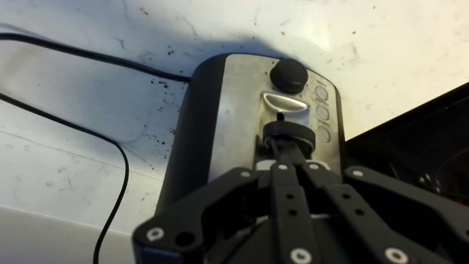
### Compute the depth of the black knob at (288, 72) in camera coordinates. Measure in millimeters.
It's 218 millimeters away.

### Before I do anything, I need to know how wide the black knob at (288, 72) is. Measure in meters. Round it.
0.03 meters, roughly.

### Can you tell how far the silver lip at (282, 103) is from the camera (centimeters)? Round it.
The depth is 22 centimeters.

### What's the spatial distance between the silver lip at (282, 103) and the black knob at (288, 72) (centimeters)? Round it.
3 centimeters

